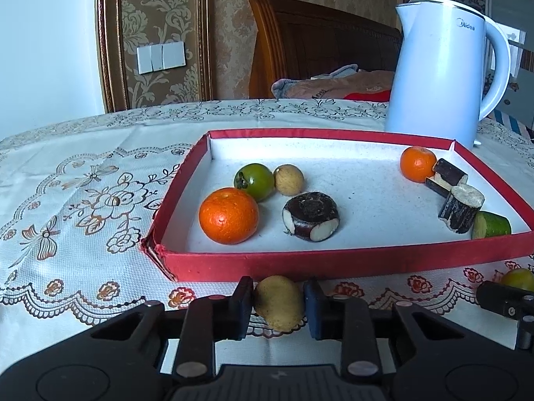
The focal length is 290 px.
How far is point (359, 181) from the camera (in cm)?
29.3
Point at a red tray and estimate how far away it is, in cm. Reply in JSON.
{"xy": [351, 258], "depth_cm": 17.1}
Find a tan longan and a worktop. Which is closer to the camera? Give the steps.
Tan longan: pixel (279, 302), depth ≈ 13.6 cm
Worktop: pixel (66, 196), depth ≈ 26.8 cm
Depths: 13.6 < 26.8
Closer to the camera: tan longan
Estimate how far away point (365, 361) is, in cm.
6.3
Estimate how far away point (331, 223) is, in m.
0.210
